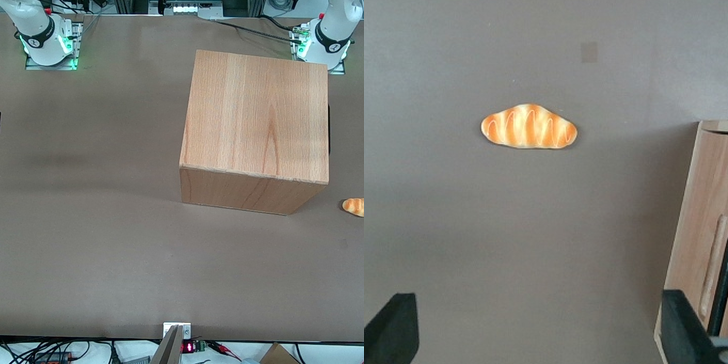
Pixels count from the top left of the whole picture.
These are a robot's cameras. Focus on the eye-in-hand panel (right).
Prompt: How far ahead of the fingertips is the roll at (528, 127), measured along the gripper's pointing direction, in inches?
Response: 16.7 in.

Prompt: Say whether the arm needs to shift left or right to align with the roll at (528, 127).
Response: Left.

